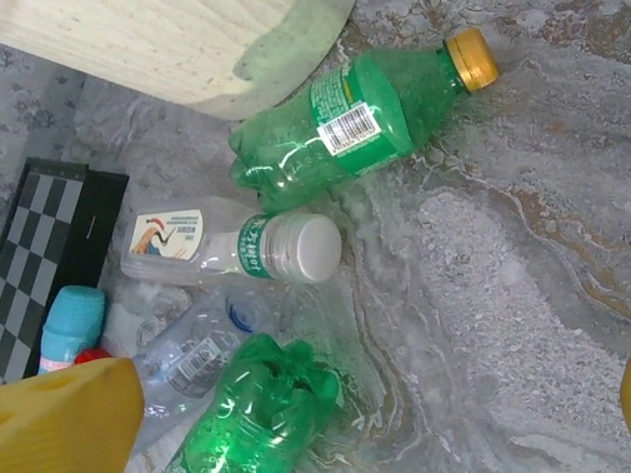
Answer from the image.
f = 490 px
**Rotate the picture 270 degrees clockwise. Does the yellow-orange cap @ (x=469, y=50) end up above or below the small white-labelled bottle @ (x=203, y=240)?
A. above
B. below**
A. above

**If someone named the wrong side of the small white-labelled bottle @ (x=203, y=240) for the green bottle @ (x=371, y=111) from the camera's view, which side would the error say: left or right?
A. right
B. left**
B. left

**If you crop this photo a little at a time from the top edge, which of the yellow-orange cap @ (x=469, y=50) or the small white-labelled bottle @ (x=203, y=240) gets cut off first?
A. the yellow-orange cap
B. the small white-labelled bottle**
A. the yellow-orange cap

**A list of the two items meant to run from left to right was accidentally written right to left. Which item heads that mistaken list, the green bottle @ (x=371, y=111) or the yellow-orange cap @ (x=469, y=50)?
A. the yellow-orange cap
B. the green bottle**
A. the yellow-orange cap

